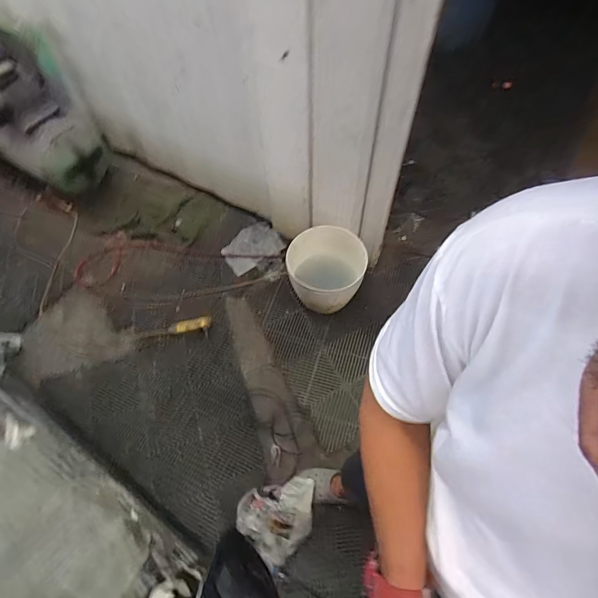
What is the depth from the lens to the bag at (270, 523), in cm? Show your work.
Opposite edges: (272, 485), (272, 572)
Actual size parallel to the image plane ≈ 30.1 cm
Size in the image = 572 - 485 = 87 px
Focal length ≈ 390 px
Depth = focal length * actual size / size in the image = 390 * 30.1 / 87 = 134.9 cm
